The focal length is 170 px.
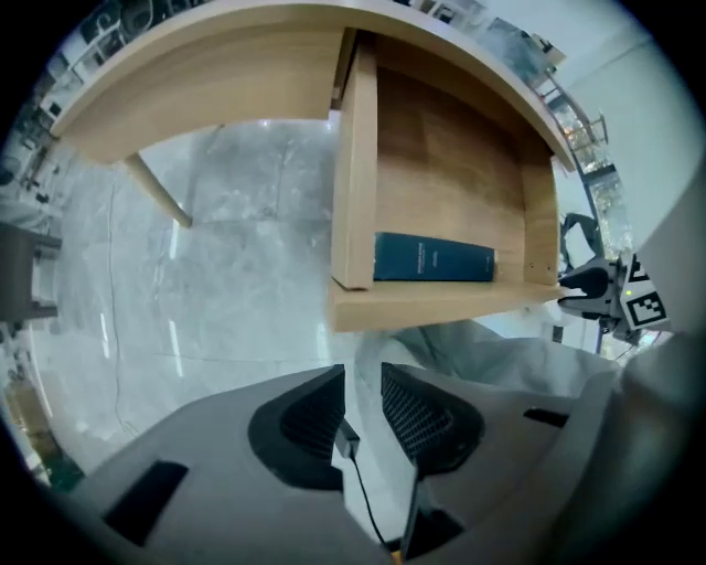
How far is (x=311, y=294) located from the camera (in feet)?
1.459

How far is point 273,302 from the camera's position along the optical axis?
16.38 inches

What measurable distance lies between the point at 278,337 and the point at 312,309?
121 millimetres

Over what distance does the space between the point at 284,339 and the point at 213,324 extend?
0.674 feet

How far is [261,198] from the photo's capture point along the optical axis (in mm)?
411

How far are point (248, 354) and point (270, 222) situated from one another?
37.1 cm

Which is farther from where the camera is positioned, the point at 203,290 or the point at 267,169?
the point at 267,169

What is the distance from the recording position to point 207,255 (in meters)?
0.369

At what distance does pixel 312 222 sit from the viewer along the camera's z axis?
17.70 inches

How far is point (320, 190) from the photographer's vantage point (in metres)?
0.457

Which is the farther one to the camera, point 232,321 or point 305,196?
point 305,196

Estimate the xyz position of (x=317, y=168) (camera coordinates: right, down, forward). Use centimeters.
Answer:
(-13.0, -35.8, 45.4)

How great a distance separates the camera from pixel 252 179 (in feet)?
1.319

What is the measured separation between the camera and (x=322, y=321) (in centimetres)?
45.0

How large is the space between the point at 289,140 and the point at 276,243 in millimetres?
358

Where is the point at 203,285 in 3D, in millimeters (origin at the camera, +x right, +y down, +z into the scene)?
(-427, 6, 363)

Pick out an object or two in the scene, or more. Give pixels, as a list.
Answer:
- dark blue book (431, 257)
